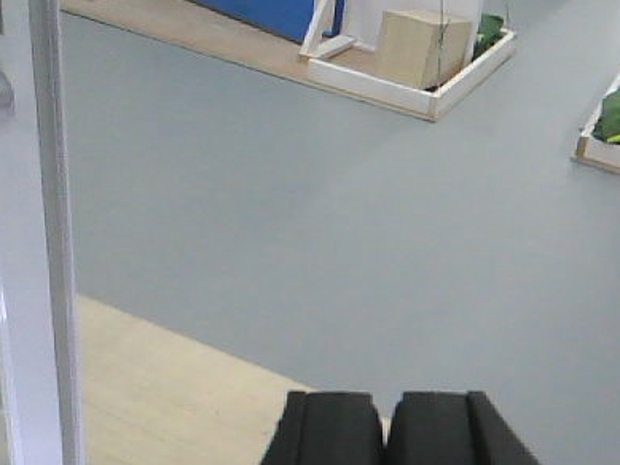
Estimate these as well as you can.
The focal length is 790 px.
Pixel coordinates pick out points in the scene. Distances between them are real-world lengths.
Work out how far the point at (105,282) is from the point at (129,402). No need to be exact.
About 0.4 meters.
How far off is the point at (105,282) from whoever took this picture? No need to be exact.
About 1.8 meters.
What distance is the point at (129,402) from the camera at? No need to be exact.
About 1.4 meters.
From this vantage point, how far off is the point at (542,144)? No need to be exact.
About 2.7 meters.
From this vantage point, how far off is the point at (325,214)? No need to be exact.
About 2.1 meters.
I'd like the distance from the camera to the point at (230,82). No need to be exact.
About 2.9 meters.
